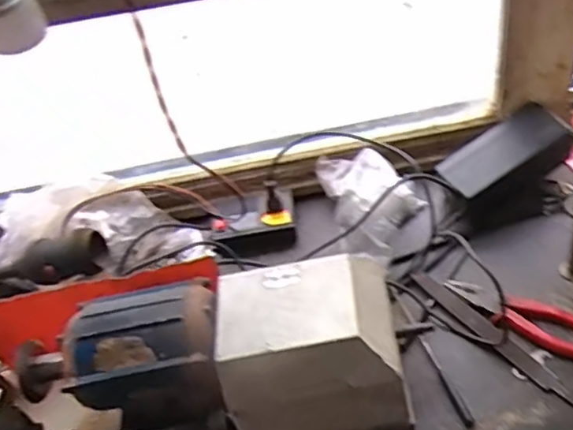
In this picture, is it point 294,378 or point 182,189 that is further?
point 182,189

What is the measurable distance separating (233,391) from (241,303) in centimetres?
7.4

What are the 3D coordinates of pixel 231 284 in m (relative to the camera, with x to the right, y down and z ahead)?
(-0.046, 0.061, 0.568)

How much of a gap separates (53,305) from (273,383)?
0.229 meters

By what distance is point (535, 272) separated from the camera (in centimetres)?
71.5

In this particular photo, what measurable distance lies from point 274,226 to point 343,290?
0.843ft

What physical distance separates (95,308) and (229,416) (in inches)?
5.91

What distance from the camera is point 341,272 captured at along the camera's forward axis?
1.781ft

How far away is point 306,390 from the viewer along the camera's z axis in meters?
0.509

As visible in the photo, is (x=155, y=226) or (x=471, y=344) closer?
(x=471, y=344)

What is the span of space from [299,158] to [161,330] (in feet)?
1.038

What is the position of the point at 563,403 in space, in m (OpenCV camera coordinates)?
(0.263, 0.180, 0.572)

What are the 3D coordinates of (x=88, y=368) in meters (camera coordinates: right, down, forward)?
(-0.160, 0.127, 0.548)

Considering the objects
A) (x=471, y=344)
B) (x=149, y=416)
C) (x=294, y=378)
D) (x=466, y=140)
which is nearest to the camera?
(x=294, y=378)

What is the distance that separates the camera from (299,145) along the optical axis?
30.13 inches

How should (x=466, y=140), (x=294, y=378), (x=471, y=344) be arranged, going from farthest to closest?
(x=466, y=140) → (x=471, y=344) → (x=294, y=378)

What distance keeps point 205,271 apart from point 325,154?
267 millimetres

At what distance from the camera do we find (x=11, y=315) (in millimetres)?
613

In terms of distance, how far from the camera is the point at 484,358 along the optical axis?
622mm

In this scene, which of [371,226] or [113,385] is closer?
[113,385]

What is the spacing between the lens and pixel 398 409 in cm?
54.1

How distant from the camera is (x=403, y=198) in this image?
68.8 cm

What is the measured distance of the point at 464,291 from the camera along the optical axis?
2.196 ft
